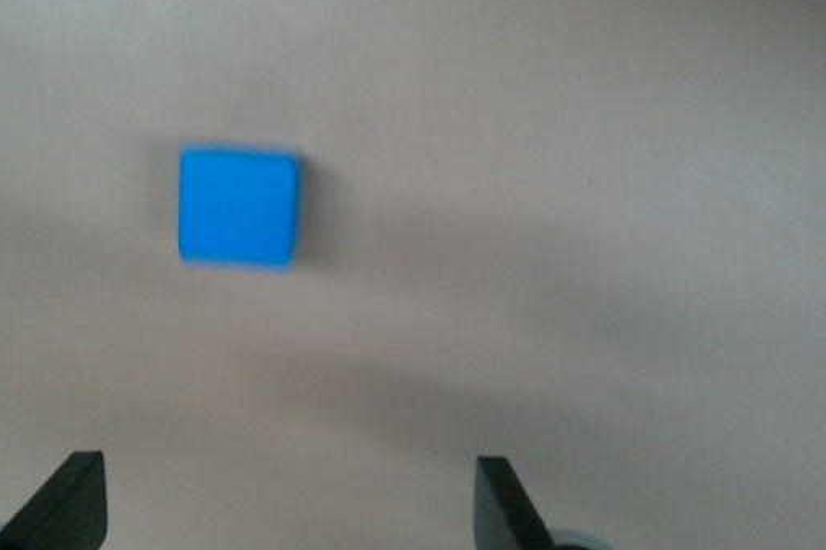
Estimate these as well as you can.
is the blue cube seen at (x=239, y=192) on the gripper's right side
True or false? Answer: False.
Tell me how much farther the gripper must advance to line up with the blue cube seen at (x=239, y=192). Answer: ~4.4 in.
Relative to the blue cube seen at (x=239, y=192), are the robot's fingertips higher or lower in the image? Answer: Lower.
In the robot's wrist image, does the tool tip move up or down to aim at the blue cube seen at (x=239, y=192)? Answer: Up.
